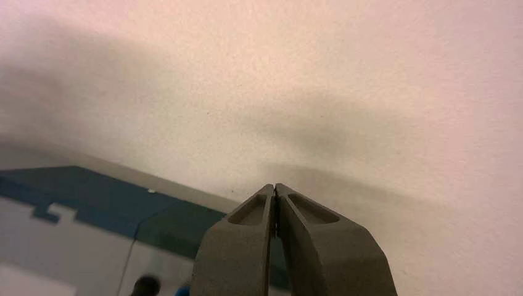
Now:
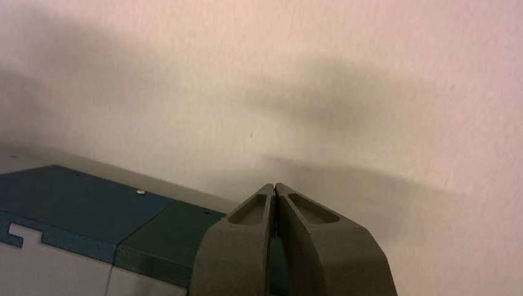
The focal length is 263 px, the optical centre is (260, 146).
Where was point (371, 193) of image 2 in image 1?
hidden
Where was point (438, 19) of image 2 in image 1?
[375, 105]
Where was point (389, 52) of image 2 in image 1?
[338, 129]
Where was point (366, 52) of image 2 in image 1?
[321, 129]
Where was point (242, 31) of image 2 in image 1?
[222, 112]
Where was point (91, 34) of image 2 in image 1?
[100, 113]
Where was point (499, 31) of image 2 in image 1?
[420, 115]
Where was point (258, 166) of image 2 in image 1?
hidden
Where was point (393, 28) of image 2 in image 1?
[340, 111]
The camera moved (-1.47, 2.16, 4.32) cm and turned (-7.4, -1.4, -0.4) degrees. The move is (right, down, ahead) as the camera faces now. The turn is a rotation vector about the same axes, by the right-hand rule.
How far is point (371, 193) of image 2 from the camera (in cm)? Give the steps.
In image 1: hidden, so can't triangulate
Depth by eye ≈ 18.7 cm
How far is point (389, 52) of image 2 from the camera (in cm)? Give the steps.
In image 1: (338, 129)
Lens distortion: small
Without the rotation = (338, 129) rotated by (7.4, 1.4, 0.4) degrees = (347, 95)
Disparity in y = 95 − 52 = 43 px
Pixels from centre = 95 − 146 = -51 px
Depth = (focal length × move down − pixels from centre × move ahead) / disparity = (263 × 2.16 − (-51) × 4.32) / 43 = (568.08 − (-220.32)) / 43 = 788.4 / 43 = 18.3 cm
